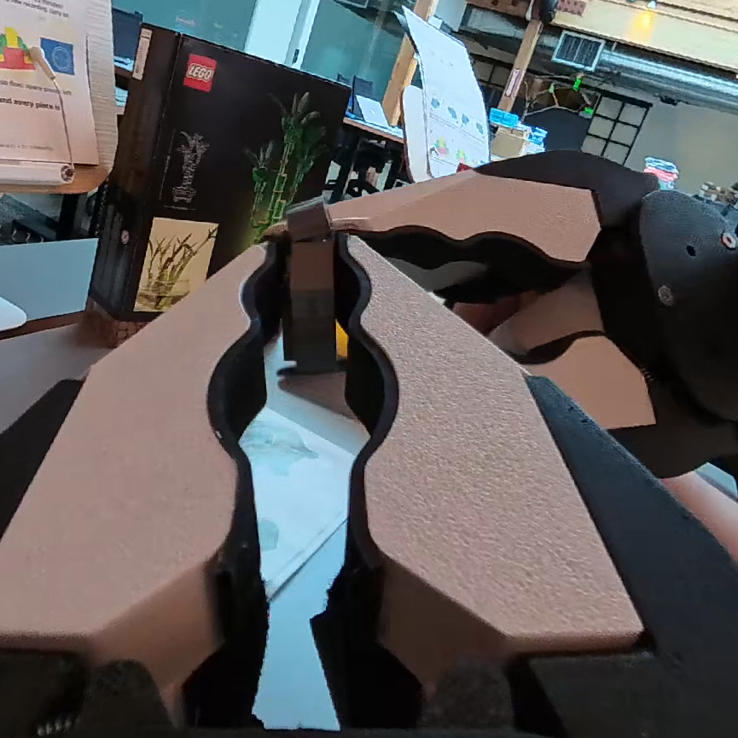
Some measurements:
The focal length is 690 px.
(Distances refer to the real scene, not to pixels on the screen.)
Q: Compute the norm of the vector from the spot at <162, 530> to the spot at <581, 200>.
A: Roughly 0.167 m
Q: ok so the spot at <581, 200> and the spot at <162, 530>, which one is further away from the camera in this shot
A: The spot at <581, 200>
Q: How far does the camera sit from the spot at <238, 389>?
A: Roughly 0.100 m
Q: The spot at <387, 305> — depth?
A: Roughly 0.110 m
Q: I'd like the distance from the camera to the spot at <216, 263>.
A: Roughly 0.601 m
